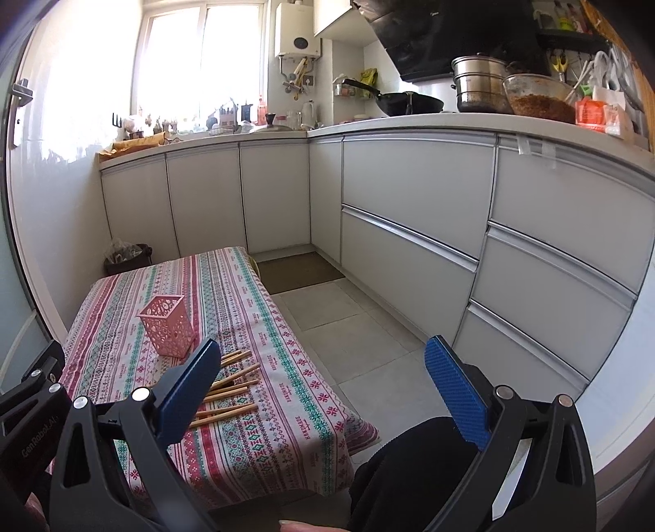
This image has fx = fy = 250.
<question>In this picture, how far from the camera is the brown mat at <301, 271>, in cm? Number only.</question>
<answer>140.9</answer>
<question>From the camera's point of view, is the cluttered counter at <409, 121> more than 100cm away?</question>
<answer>no</answer>
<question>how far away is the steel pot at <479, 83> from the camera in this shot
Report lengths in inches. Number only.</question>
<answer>21.0</answer>
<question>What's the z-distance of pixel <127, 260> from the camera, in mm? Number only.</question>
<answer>898</answer>
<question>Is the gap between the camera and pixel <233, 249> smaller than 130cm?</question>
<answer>yes</answer>
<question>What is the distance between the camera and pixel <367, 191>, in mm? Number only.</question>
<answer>941</answer>
